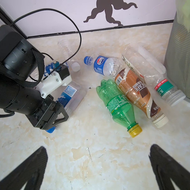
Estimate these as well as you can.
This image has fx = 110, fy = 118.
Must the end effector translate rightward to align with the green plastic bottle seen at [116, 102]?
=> Yep
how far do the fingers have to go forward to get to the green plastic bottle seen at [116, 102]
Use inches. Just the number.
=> 6.4
